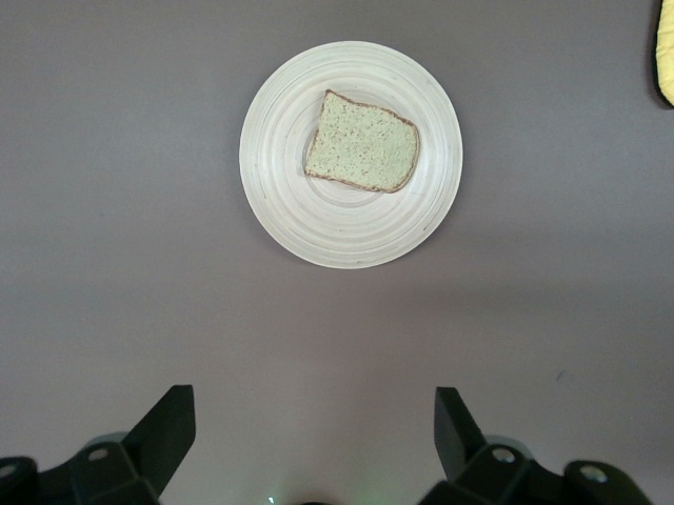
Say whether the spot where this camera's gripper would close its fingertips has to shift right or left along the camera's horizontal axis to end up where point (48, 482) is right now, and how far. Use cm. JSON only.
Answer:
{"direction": "left", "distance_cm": 6.3}

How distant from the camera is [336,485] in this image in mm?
685

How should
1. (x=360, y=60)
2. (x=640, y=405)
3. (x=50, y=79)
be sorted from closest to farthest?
(x=360, y=60) → (x=50, y=79) → (x=640, y=405)

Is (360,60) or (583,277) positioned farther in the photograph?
(583,277)

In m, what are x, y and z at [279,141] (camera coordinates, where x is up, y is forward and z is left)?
(0.161, 0.566, 0.084)

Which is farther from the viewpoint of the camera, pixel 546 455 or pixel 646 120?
pixel 546 455

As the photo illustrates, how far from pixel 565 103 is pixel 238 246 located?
20.13 inches

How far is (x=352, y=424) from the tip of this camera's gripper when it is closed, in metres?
0.542

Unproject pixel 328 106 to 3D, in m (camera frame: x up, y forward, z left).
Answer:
(0.201, 0.544, 0.016)

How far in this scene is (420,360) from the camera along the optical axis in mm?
640

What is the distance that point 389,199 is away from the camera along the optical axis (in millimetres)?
578

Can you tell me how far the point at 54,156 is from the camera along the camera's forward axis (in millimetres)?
603

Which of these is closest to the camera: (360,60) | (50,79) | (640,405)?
(360,60)

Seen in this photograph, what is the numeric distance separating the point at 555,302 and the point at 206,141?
57.3cm

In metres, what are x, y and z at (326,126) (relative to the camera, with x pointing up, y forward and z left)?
(0.176, 0.550, 0.018)

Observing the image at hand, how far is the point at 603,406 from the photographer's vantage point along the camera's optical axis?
2.105ft

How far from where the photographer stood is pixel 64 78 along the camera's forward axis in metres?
0.582

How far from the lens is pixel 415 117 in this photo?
54.5 cm

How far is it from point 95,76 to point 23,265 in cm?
31.4

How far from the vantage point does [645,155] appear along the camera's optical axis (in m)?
0.573

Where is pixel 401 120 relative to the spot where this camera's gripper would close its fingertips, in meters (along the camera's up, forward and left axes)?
(0.244, 0.377, -0.092)

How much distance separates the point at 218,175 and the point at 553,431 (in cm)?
66.3

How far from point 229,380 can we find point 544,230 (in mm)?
539

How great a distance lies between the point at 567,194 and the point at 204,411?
0.656 metres

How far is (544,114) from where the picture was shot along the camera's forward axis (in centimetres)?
56.9

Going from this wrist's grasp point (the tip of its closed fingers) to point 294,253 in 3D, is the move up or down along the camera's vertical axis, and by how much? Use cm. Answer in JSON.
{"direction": "up", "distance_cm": 6.8}

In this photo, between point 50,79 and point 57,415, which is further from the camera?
point 57,415
